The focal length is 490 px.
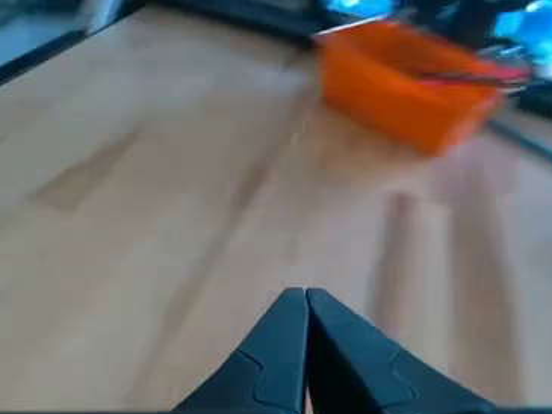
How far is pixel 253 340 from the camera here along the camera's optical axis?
3.04 inches

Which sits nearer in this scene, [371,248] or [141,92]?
[371,248]

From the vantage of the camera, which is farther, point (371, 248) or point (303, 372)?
point (371, 248)

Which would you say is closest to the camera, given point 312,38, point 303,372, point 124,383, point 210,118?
point 303,372

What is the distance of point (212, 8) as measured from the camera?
22.08 inches

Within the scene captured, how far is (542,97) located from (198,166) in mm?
383

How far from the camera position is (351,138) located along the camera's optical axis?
418mm

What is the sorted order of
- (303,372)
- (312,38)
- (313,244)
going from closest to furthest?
(303,372) → (313,244) → (312,38)

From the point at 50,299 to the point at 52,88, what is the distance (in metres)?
0.22

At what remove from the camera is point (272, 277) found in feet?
0.92

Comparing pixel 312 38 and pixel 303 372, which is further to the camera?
pixel 312 38

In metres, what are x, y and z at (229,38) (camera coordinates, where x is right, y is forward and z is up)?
(-0.051, 0.539, 0.183)

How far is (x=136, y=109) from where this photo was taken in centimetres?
39.3

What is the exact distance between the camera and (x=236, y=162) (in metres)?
0.36

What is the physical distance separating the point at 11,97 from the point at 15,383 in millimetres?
250

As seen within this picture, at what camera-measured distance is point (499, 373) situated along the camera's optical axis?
25.7 cm

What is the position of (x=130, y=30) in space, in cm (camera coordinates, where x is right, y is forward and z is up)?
(-15.0, 50.6, 18.1)

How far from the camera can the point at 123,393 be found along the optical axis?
21.0 cm

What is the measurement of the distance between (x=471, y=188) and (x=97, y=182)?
28.0 cm

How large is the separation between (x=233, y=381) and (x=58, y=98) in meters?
0.38

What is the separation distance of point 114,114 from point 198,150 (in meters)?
0.08

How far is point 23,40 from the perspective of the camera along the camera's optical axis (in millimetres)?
446

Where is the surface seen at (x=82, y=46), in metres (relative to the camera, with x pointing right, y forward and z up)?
(-0.183, 0.462, 0.152)
